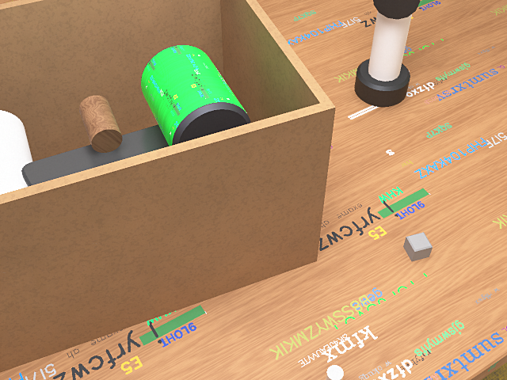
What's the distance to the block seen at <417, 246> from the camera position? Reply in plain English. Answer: From the look of it, the block seen at <417, 246> is 693 millimetres from the camera.
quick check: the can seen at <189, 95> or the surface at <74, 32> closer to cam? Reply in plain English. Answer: Between the can seen at <189, 95> and the surface at <74, 32>, the one more in the foreground is the can seen at <189, 95>.
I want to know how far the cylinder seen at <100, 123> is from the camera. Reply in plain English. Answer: The range from the camera to the cylinder seen at <100, 123> is 592 millimetres.
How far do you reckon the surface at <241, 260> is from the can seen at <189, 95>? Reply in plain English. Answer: The straight-line distance between the surface at <241, 260> and the can seen at <189, 95> is 178 millimetres.
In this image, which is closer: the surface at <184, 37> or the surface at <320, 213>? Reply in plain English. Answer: Between the surface at <184, 37> and the surface at <320, 213>, the one closer to the camera is the surface at <320, 213>.
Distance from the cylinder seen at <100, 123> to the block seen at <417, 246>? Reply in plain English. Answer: Going straight from the block seen at <417, 246> to the cylinder seen at <100, 123> covers 349 millimetres.
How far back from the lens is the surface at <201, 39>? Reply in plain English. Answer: The camera is separated from the surface at <201, 39> by 754 millimetres.
